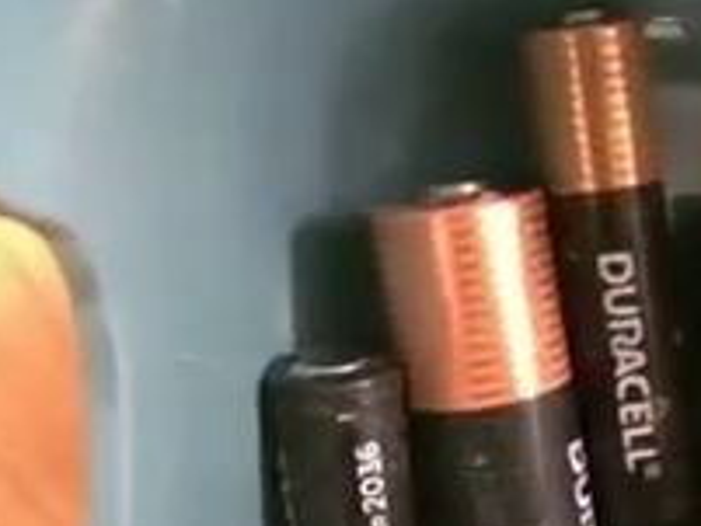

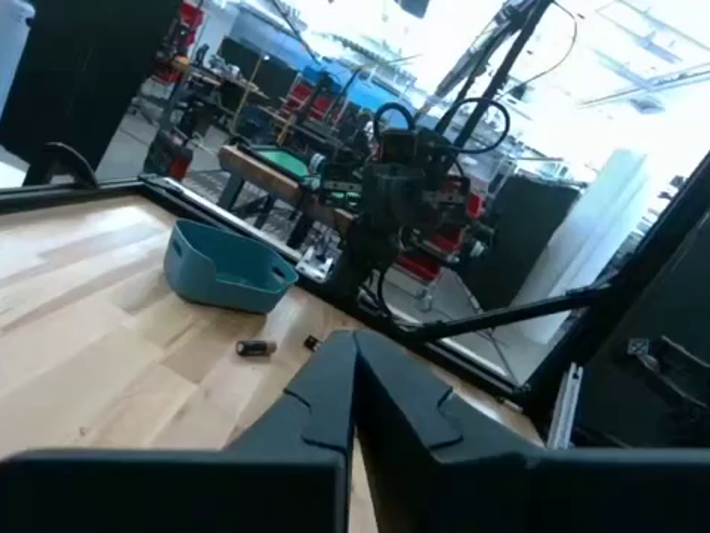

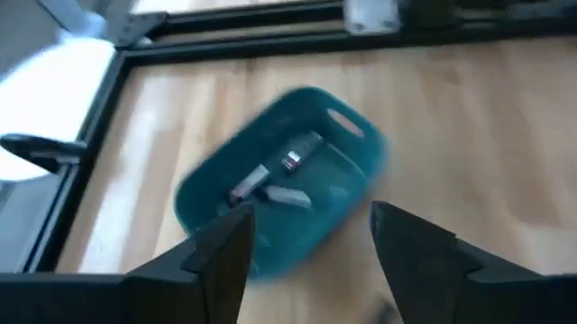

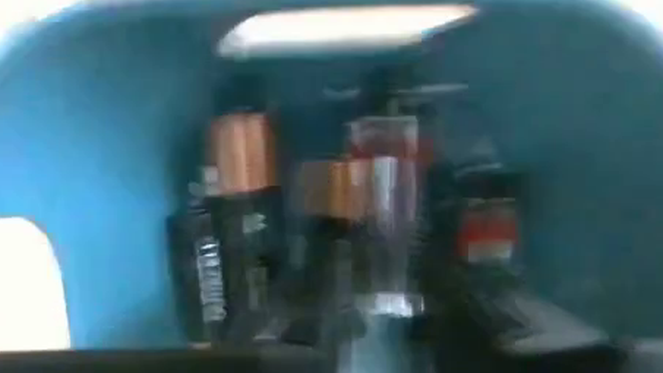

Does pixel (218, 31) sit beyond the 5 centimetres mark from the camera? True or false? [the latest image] True
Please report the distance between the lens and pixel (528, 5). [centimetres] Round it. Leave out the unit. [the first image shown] 11
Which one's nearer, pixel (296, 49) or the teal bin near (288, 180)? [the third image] teal bin near (288, 180)
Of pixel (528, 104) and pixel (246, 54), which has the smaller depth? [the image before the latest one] pixel (528, 104)
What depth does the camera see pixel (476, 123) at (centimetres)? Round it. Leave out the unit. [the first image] 11
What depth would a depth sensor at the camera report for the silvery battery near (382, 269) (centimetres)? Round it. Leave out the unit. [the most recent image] 11
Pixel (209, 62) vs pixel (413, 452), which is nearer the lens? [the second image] pixel (413, 452)
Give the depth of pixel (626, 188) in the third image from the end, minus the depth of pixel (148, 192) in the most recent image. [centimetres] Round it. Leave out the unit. 456
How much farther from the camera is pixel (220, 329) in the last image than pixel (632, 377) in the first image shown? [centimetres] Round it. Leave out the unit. 2
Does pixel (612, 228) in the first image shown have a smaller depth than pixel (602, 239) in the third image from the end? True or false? True
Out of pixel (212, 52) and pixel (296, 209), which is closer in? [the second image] pixel (296, 209)
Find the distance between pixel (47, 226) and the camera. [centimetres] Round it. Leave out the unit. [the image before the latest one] 27
